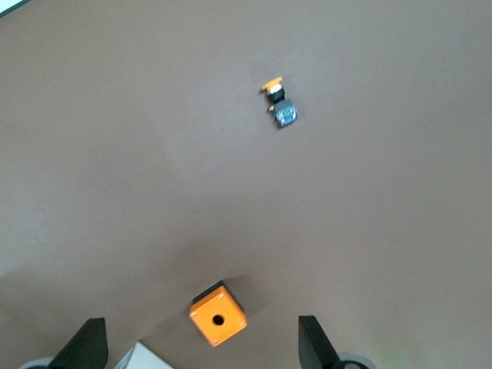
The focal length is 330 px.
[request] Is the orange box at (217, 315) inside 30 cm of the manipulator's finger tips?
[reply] nope
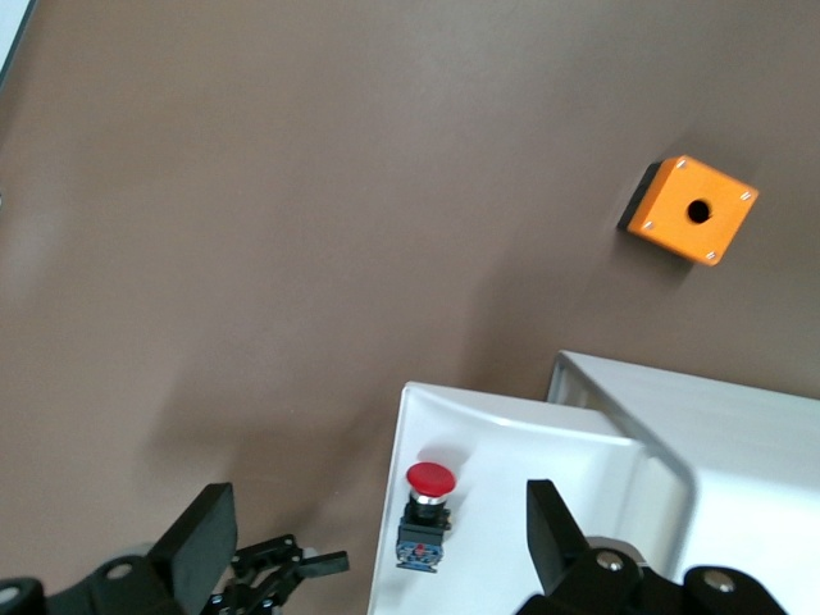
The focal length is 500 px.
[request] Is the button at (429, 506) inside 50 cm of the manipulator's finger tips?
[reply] yep
